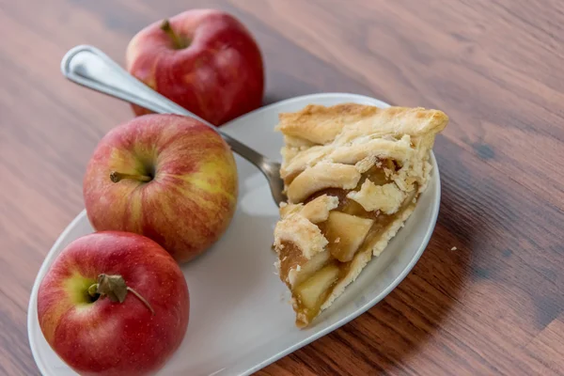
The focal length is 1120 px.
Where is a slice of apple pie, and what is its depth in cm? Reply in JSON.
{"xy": [346, 192], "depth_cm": 51.7}
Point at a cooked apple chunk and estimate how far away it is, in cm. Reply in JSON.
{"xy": [346, 234], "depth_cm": 51.0}
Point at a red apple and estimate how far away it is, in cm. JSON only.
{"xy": [164, 182], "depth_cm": 52.6}
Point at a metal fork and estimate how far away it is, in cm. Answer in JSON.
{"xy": [148, 98], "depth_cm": 58.7}
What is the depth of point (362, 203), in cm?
51.2
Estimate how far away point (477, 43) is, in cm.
60.4
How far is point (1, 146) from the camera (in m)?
0.637
